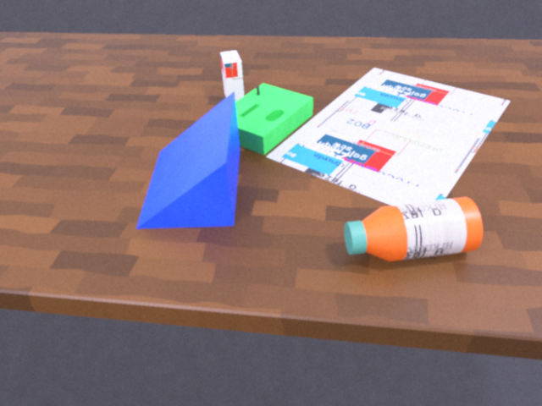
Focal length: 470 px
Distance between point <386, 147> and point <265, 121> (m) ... 0.16
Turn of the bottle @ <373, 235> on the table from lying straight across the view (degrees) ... 7
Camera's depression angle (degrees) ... 41
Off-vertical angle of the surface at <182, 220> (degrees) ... 0
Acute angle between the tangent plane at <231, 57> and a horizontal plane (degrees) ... 2
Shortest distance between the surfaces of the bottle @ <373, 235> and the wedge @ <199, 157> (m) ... 0.11
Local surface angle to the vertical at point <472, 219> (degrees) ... 54
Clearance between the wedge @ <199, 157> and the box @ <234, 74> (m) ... 0.12
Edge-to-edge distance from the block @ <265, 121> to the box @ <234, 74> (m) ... 0.02
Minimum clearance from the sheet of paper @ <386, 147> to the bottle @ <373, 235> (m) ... 0.02
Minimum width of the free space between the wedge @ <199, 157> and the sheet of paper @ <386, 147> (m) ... 0.03
